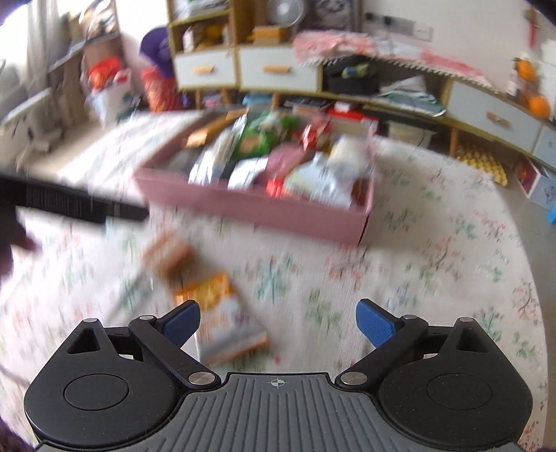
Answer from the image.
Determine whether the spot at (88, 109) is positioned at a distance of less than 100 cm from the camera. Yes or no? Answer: no
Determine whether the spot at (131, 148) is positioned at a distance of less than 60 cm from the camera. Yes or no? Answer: yes
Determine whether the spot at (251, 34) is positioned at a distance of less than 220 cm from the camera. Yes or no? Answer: yes
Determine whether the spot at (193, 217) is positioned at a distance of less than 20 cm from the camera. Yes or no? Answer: no
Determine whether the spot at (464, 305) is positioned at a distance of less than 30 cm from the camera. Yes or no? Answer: yes
